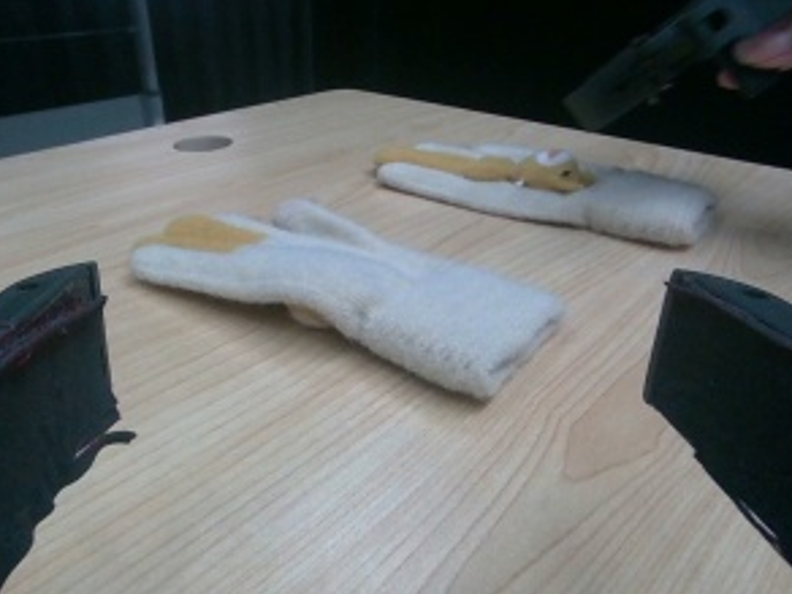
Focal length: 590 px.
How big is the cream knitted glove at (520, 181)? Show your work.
Real size ≈ 19.1 cm
Opposite edges: (384, 157), (709, 216)
Size in the image = √((709 - 384)² + (216 - 157)²) = 330 px
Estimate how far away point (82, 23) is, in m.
1.692
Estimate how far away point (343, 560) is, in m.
0.148
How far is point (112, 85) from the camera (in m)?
1.808
